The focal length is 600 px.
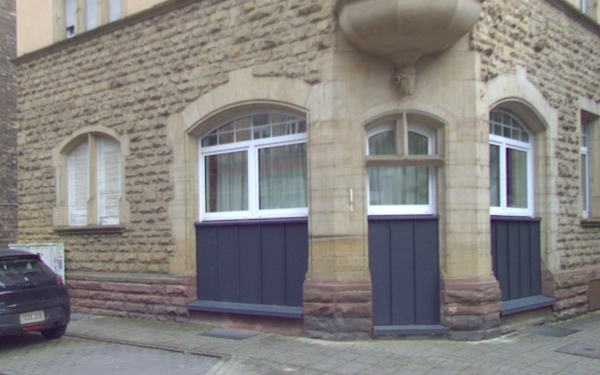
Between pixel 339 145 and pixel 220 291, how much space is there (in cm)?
314

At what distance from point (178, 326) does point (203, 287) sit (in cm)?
77

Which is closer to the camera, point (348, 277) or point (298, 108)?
point (348, 277)

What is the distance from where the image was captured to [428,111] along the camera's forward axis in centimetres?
864

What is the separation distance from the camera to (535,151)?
10.9m

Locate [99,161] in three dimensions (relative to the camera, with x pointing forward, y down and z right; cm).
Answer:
(1127, -51, -390)

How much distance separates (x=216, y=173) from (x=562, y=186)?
5967 mm

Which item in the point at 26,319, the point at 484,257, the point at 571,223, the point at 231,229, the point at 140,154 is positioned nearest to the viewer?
the point at 26,319

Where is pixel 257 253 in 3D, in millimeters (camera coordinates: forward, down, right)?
(9151, 991, -667)

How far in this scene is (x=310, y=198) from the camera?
8.73m

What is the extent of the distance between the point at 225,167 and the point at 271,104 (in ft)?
5.45

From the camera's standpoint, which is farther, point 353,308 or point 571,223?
point 571,223

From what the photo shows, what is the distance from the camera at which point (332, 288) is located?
324 inches

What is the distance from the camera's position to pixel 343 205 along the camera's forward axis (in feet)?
27.3

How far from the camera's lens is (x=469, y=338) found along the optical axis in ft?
27.3

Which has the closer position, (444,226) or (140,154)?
(444,226)

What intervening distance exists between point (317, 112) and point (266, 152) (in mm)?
1544

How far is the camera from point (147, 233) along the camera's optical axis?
10.3m

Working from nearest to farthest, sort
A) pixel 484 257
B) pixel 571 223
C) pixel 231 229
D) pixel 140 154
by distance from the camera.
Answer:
pixel 484 257, pixel 231 229, pixel 140 154, pixel 571 223

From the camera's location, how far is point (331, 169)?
27.5ft

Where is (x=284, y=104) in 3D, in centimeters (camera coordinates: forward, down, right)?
(888, -117, -25)

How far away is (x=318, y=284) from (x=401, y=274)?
1.19 meters

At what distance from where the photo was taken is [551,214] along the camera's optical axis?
35.1ft
